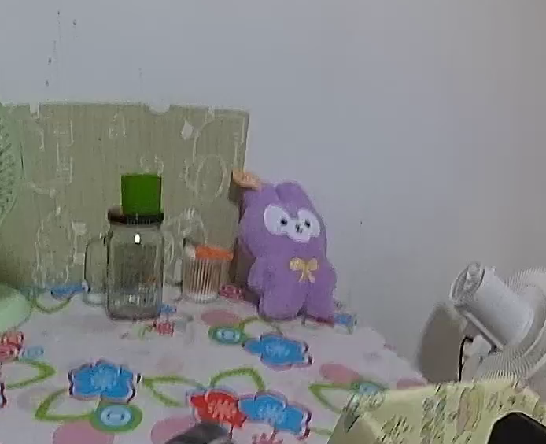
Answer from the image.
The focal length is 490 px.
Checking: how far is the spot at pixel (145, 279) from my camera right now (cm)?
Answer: 60.0 cm.
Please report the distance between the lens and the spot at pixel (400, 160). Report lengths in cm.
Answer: 87.6 cm.
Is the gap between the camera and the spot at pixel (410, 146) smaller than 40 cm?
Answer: No.
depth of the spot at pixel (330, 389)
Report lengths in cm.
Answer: 50.7 cm.
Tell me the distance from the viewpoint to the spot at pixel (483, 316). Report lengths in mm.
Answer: 821 mm.
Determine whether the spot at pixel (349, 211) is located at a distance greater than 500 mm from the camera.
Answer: Yes.
